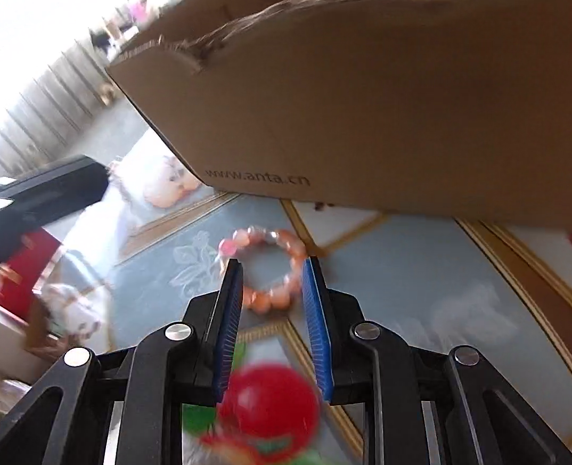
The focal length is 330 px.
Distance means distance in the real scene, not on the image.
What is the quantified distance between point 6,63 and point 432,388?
2.67 m

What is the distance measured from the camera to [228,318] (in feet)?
0.30

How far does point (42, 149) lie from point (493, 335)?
2.65 m

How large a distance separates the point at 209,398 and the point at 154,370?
1.5 centimetres

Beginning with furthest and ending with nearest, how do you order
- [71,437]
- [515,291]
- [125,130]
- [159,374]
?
[125,130] → [515,291] → [159,374] → [71,437]

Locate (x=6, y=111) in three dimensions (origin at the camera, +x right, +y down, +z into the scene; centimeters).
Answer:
(-197.5, -77.8, 155.4)

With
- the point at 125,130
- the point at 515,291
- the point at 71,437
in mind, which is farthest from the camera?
the point at 125,130

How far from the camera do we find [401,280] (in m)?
0.17

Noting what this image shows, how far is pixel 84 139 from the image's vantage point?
6.248ft

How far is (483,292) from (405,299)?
0.144ft

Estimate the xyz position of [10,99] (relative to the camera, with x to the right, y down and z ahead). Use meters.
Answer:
(-1.951, -0.867, 1.545)

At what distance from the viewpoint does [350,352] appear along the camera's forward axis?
0.08 metres

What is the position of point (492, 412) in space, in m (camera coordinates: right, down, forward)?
(0.047, 0.043, 0.055)

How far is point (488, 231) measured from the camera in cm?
16.2

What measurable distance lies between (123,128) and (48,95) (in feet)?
2.79

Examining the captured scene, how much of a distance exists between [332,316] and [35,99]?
2.60 metres

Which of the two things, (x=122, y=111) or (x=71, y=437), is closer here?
(x=71, y=437)

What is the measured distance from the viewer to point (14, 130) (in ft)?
5.41

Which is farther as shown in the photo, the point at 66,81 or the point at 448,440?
the point at 66,81

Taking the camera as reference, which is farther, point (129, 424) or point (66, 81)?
point (66, 81)

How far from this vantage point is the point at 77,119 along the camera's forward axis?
200.8cm

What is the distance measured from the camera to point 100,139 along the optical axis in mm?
1754

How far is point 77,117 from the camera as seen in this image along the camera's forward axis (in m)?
2.00
